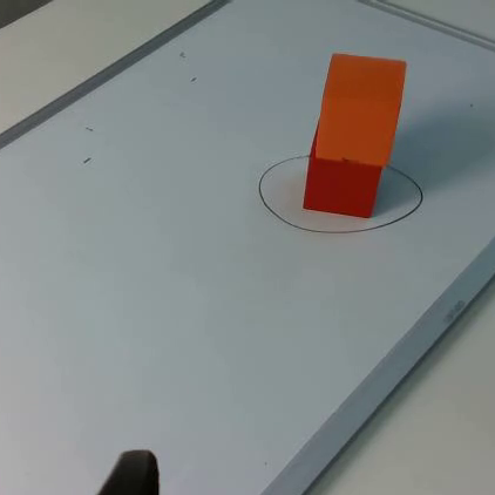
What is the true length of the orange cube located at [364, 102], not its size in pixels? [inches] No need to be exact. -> Roughly 4 in.
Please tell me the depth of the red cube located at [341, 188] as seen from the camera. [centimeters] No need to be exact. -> Roughly 51 cm.
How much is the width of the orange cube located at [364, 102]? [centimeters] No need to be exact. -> Roughly 5 cm.
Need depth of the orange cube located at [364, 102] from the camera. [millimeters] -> Roughly 460 mm.
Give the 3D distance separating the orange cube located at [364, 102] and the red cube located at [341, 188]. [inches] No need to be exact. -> Roughly 3 in.
